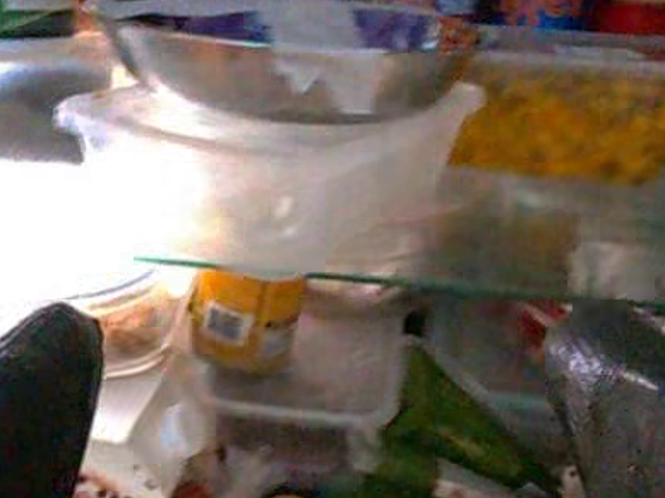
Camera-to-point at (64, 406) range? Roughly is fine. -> 0.08 meters
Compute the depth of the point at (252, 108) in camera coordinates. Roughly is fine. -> 0.23 meters
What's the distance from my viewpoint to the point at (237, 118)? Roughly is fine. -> 0.24 meters
